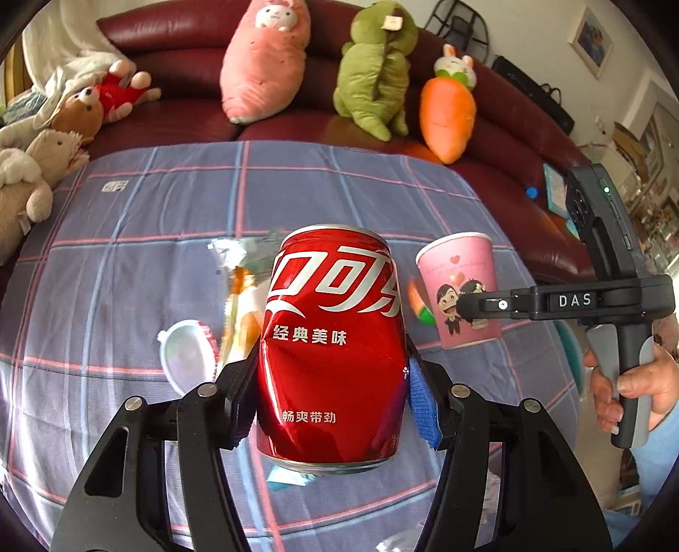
Which is at a greater distance from the camera, the red cola can at (331, 339) or the blue-grey plaid tablecloth at (170, 221)?
A. the blue-grey plaid tablecloth B. the red cola can
A

what is distance of the surface at (389, 194) to the camera
A. 43.9 cm B. 74.7 cm C. 15.2 cm D. 25.8 cm
A

what depth is the dark red sofa at (178, 106) at
A. 34.9 cm B. 11.5 cm C. 60.8 cm D. 20.0 cm
C

Is the surface at (121, 170) or the surface at (449, 116) the nearer one?
A. the surface at (449, 116) B. the surface at (121, 170)
B

Relative to the surface at (482, 328), how far back does the surface at (273, 214) sit?
A. 57.0 cm B. 30.6 cm C. 8.8 cm D. 16.5 cm
D

Which one is farther, camera-wise: the surface at (321, 267) or the surface at (137, 378)?
A. the surface at (137, 378) B. the surface at (321, 267)
A

